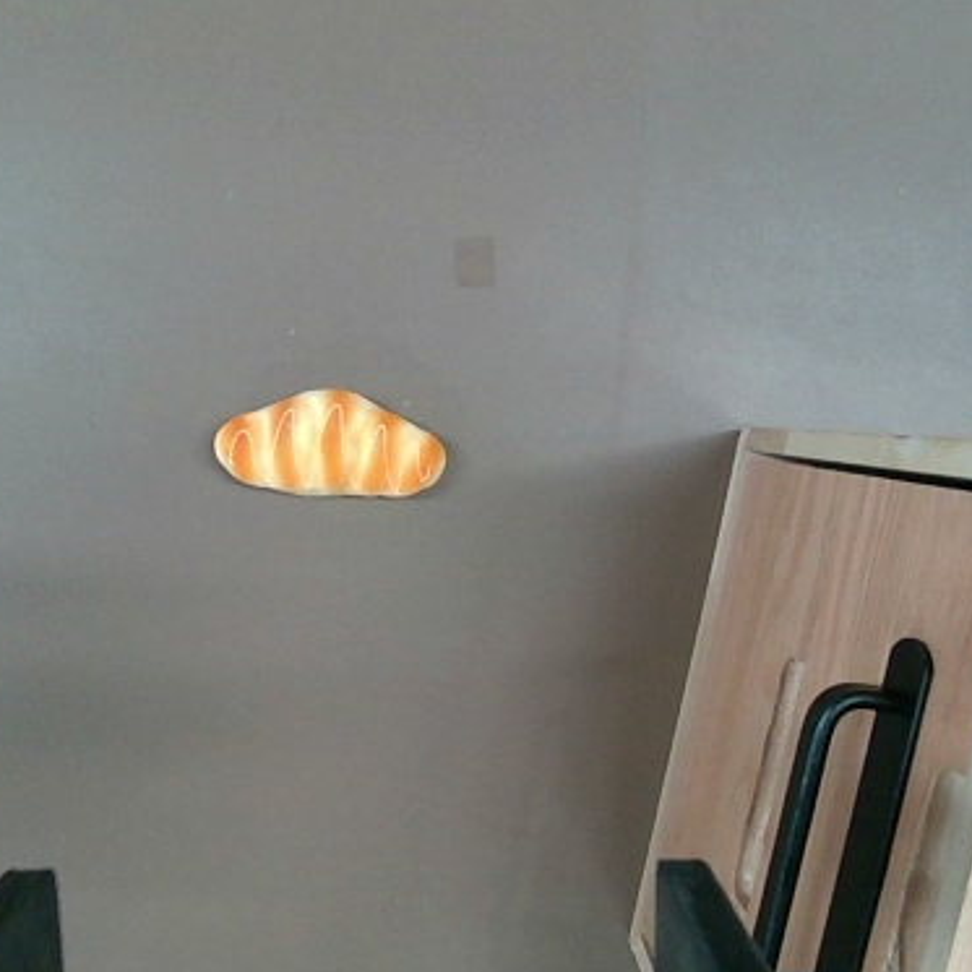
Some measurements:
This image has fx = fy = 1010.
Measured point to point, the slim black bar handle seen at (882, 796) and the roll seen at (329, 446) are 34 centimeters apart.
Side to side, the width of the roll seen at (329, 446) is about 6 centimeters.
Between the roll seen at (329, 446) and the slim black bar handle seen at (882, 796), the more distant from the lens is the roll.
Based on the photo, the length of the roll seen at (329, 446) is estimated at 13 centimeters.
